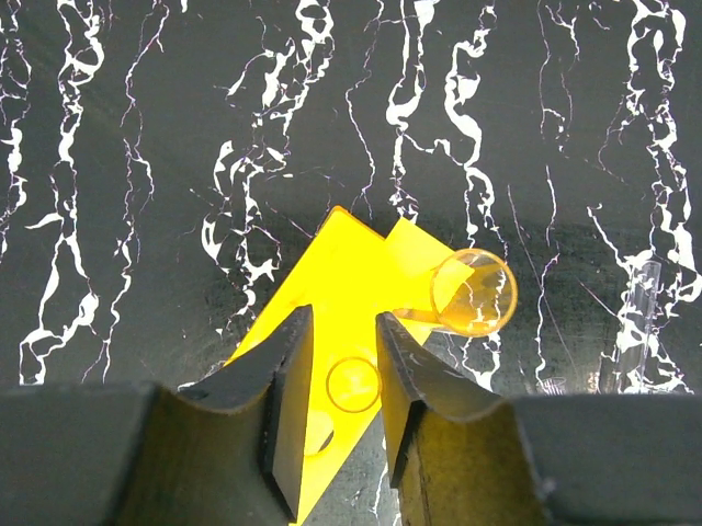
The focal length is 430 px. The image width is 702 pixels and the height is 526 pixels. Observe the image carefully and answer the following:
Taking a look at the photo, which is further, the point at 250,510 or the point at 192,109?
the point at 192,109

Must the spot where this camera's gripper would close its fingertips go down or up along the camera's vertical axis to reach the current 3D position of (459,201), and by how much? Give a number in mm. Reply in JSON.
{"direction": "up", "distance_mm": 63}

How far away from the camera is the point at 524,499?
0.036 meters

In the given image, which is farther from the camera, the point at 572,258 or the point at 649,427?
the point at 572,258

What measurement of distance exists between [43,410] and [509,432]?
1.54 inches

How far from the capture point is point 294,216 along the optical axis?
0.278 meters

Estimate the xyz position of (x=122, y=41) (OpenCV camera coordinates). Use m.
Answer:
(-0.157, -0.154, 0.288)

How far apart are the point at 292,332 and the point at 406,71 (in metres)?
0.235

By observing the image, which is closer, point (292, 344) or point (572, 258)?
point (292, 344)

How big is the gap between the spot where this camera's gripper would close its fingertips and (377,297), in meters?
0.038

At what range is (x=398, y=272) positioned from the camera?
185mm

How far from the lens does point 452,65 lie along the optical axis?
0.954ft

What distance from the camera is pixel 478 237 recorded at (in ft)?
0.916

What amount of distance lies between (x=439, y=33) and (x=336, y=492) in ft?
1.017

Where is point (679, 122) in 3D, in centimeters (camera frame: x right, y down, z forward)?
(22.4, -9.9, 28.9)

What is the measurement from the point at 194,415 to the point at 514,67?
31.9cm

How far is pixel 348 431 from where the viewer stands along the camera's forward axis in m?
0.175

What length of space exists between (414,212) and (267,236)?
97mm

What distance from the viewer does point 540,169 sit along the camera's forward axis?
284 millimetres

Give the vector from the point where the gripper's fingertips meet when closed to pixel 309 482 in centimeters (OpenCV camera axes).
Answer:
(-1.6, 6.9, 2.4)

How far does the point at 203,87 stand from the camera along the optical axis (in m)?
0.286

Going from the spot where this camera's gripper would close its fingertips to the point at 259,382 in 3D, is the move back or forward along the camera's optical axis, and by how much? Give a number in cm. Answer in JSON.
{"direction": "back", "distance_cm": 6.6}

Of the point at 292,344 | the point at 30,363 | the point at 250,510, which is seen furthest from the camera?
the point at 30,363

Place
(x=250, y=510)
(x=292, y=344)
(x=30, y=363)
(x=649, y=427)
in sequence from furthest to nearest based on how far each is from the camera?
1. (x=30, y=363)
2. (x=292, y=344)
3. (x=250, y=510)
4. (x=649, y=427)

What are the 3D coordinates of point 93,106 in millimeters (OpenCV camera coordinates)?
(-173, -107, 283)

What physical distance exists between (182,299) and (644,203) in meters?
0.310

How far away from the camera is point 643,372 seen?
0.272 meters
